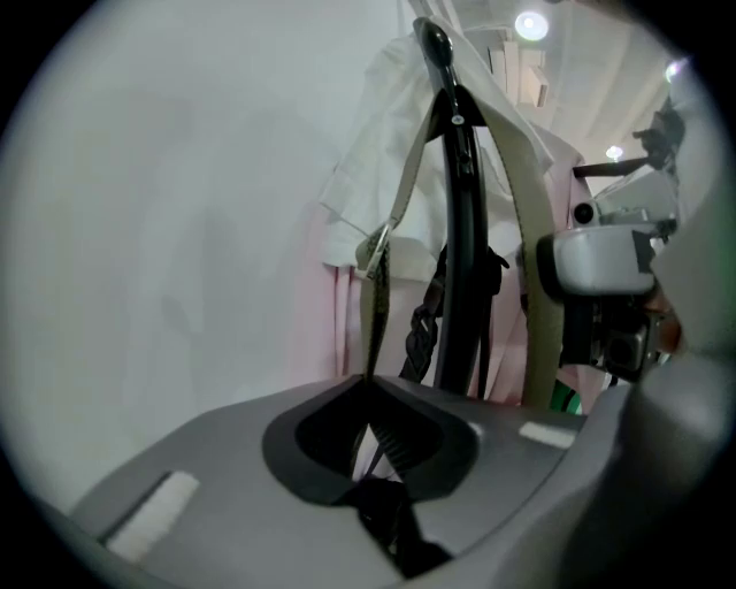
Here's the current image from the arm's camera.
Question: What's the depth to point <300, 199>? No need to be exact.
Answer: approx. 21cm

Question: What's the depth to point <258, 336>? No need to be exact.
Answer: approx. 19cm

Question: What's the depth to point <251, 222>? No need to be exact.
Answer: approx. 18cm

Question: What's the depth to point <261, 232>? No need to be exact.
Answer: approx. 19cm

